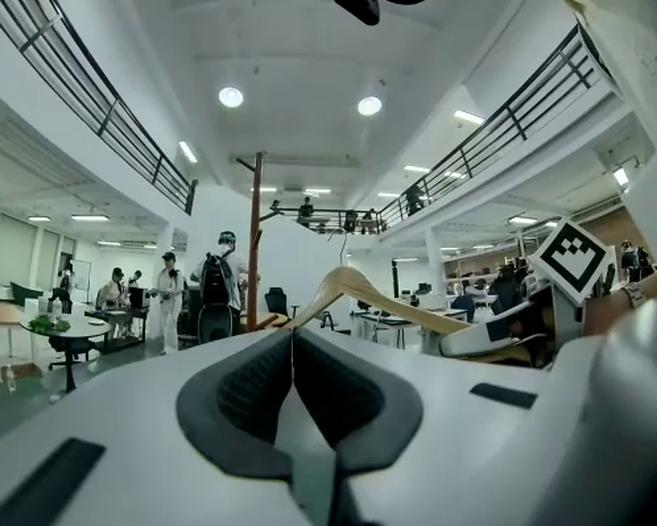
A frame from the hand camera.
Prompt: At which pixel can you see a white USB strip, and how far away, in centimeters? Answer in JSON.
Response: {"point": null, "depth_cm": null}

Prompt: At what distance from the camera does the spot at pixel (252, 276) appear? In centimeters, please. Answer in JSON.
Response: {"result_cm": 68.5}

